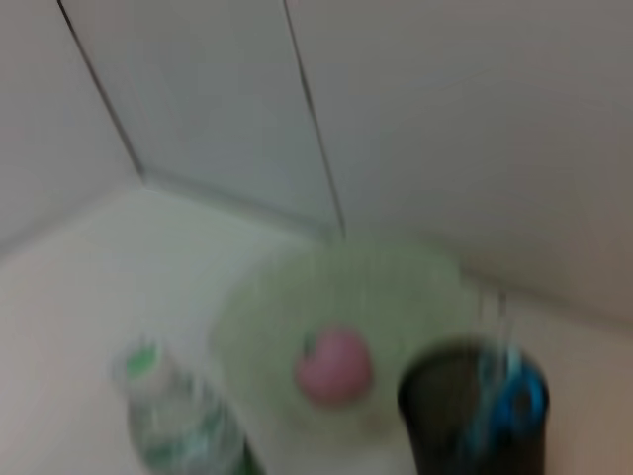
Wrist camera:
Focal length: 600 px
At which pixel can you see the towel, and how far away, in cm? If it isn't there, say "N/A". N/A
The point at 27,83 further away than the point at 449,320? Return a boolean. True
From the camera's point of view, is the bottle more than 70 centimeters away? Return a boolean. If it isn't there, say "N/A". False
